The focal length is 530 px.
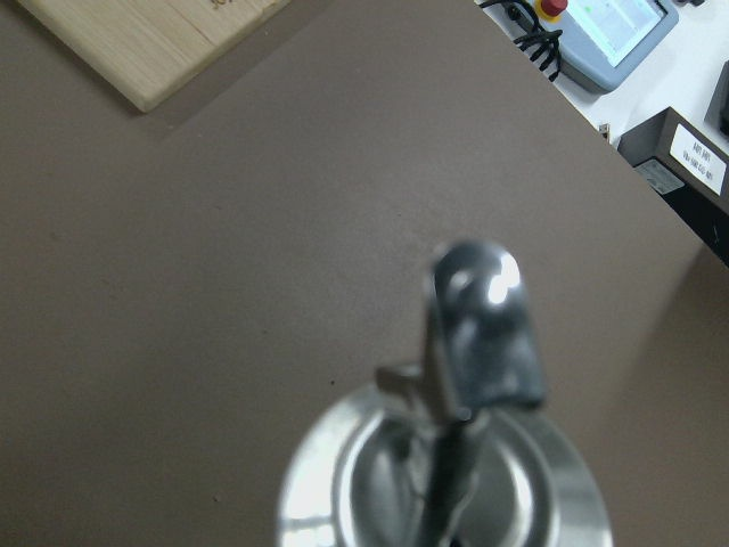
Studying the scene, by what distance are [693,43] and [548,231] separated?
0.54 m

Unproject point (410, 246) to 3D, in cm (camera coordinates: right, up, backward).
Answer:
(3.3, 1.8, -38.7)

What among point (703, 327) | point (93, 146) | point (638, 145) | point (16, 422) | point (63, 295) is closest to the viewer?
point (16, 422)

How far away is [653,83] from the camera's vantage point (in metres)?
0.70

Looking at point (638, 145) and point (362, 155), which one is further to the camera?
point (638, 145)

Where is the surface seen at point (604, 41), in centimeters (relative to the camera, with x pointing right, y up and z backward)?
(28.9, 27.9, -63.8)

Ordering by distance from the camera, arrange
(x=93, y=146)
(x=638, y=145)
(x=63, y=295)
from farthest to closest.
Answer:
(x=638, y=145) → (x=93, y=146) → (x=63, y=295)

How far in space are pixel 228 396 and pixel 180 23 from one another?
0.24 meters

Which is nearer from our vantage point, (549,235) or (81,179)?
(81,179)

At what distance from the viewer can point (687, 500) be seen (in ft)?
1.38

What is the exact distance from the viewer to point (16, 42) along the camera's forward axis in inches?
12.66

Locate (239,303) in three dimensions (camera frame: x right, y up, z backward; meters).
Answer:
(-0.079, -0.020, -0.331)

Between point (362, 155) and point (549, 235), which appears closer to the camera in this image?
point (362, 155)

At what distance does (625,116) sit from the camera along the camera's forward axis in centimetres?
66.1

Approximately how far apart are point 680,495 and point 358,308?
0.30 meters

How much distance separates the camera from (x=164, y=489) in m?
0.29

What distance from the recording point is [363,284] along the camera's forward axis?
36.6cm

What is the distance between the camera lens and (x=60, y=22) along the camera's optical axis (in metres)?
0.32

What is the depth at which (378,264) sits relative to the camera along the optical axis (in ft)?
1.23

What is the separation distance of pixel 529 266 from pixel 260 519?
0.27 m

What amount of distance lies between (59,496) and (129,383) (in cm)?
6.4

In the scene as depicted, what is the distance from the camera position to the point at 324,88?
0.39 metres

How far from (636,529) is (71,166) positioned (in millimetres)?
466
